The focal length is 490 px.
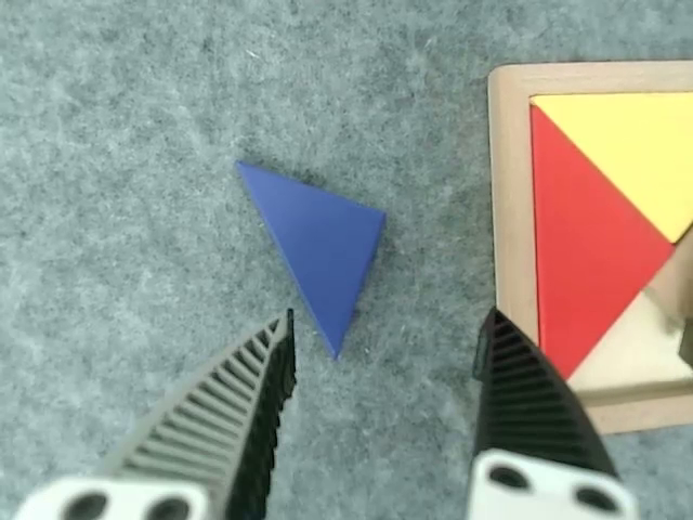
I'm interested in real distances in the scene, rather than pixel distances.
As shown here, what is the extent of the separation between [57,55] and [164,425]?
120 mm

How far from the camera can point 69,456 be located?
0.490 ft

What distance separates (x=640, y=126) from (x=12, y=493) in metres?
0.228

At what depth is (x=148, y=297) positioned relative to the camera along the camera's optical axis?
0.151m

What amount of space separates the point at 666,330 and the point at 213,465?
160 millimetres

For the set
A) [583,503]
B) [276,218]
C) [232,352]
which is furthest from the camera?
[276,218]

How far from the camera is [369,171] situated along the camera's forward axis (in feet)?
0.520

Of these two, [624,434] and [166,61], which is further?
[624,434]

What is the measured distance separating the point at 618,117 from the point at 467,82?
5.0cm

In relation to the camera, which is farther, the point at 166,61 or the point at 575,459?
the point at 166,61

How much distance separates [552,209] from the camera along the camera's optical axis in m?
0.157

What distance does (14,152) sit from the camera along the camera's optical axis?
0.145m

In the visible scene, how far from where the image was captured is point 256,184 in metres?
0.145

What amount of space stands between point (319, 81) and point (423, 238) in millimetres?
60

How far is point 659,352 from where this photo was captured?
17.0 cm

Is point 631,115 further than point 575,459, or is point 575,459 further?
point 631,115

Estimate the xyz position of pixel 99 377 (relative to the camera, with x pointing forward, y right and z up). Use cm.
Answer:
(15.0, -7.5, -3.5)

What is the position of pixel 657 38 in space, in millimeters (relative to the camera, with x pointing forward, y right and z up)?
(169, 109, 77)

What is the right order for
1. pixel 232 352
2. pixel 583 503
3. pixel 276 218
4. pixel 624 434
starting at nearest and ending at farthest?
pixel 583 503
pixel 232 352
pixel 276 218
pixel 624 434

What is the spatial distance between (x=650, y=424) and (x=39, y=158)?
0.215 metres

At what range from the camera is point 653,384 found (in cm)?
17.0

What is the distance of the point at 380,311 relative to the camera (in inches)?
6.31

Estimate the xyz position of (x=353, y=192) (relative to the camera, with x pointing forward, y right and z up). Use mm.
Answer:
(158, 3, 22)
